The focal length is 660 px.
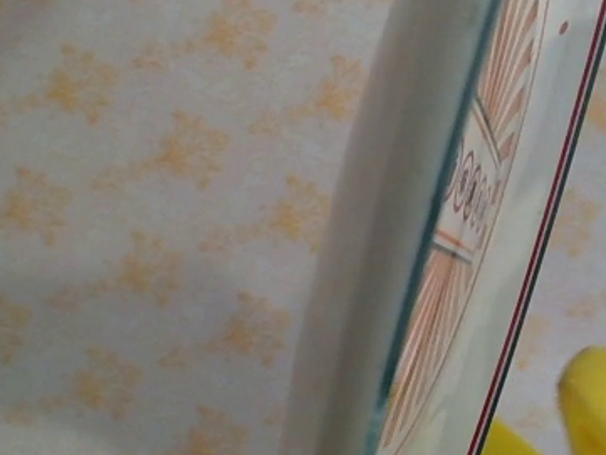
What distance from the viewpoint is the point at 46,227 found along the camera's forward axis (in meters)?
0.480

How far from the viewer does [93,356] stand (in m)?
0.488

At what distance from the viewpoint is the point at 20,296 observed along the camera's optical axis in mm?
481

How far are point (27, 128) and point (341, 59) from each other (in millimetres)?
234

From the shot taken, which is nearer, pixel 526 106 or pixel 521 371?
pixel 526 106

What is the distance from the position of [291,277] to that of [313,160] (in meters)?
0.089

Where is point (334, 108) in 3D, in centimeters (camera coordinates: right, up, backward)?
(2.4, 8.8, -49.3)

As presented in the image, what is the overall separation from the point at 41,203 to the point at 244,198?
0.486 feet

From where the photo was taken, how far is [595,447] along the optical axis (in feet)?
0.409

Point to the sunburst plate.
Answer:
[497, 180]

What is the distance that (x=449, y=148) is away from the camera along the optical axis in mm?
55

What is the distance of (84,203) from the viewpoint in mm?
482

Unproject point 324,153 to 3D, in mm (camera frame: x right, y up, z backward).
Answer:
(16, 55, -494)

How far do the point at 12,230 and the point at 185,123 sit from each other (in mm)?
149

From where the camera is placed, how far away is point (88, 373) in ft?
1.603

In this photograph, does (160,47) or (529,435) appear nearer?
(160,47)

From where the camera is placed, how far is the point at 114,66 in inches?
18.85

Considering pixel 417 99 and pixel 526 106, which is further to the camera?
pixel 526 106
